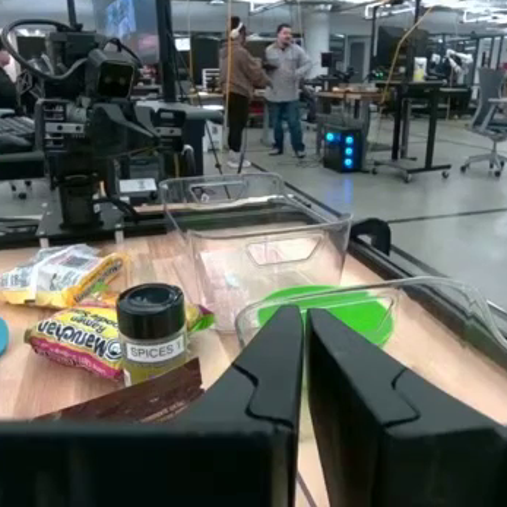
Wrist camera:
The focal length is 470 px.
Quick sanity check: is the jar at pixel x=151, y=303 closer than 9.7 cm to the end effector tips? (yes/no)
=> no
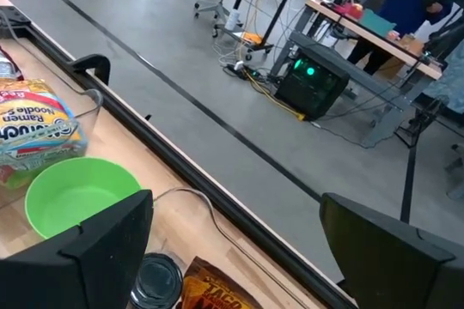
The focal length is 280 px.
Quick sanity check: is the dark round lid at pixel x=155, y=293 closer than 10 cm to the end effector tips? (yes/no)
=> no
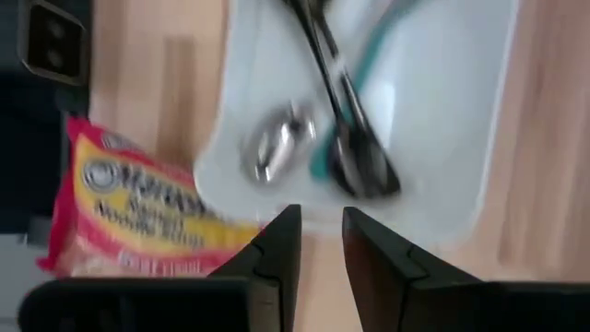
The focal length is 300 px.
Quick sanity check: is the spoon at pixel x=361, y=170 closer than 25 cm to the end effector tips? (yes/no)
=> yes
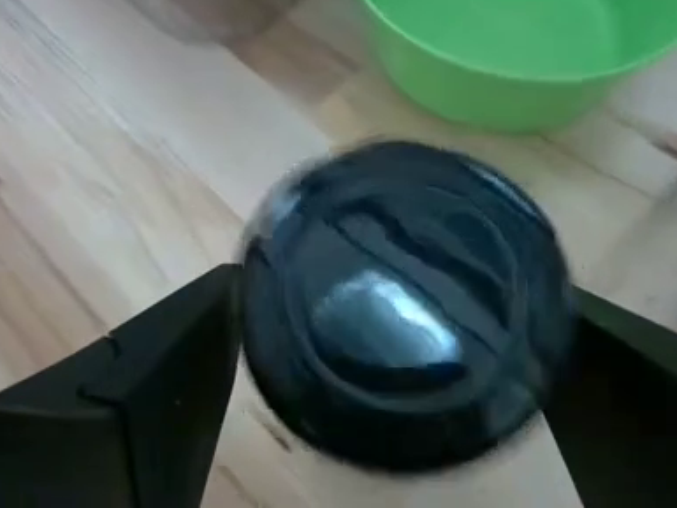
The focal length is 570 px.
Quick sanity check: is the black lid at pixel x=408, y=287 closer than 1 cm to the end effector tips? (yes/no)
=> no
